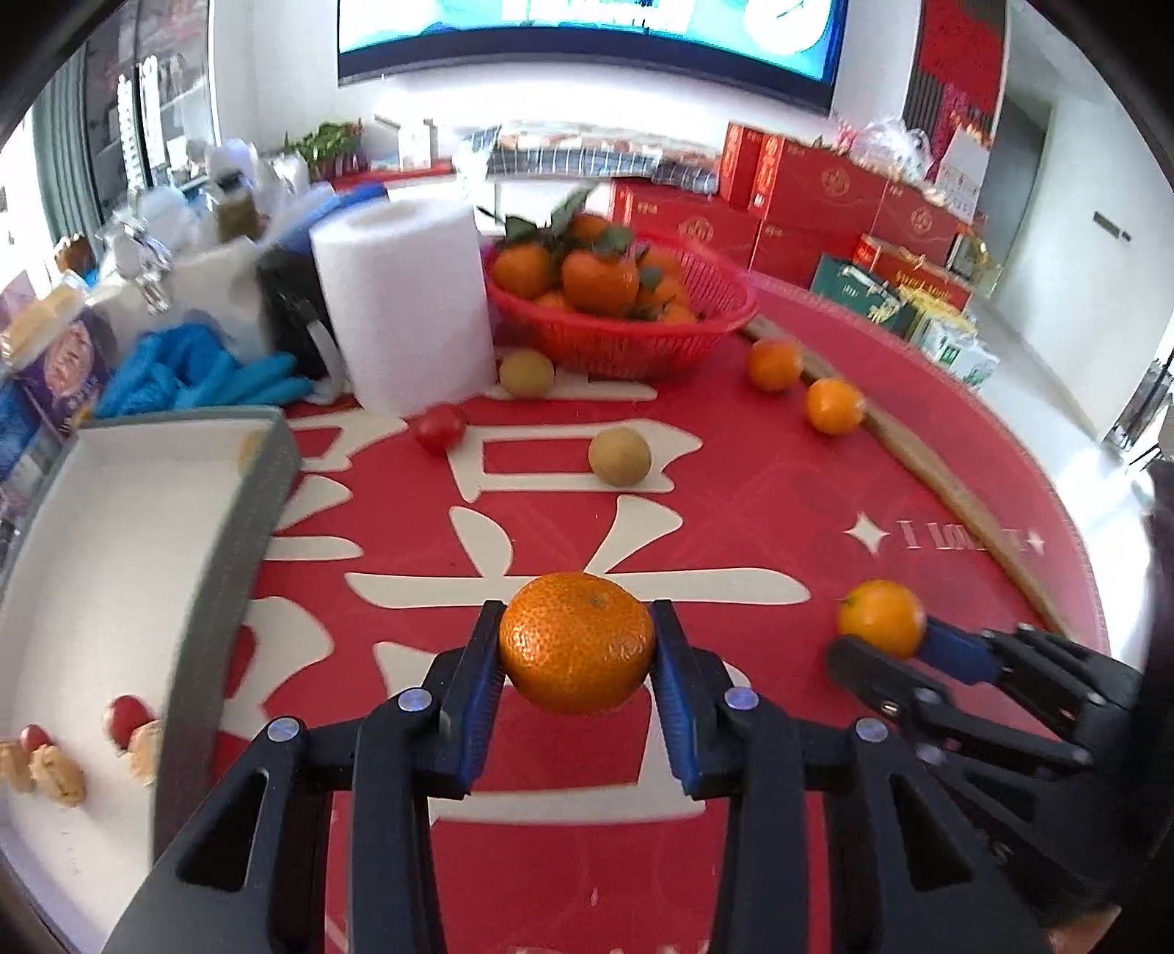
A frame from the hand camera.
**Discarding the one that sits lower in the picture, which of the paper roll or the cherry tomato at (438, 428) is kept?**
the paper roll

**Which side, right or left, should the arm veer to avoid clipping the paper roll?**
right

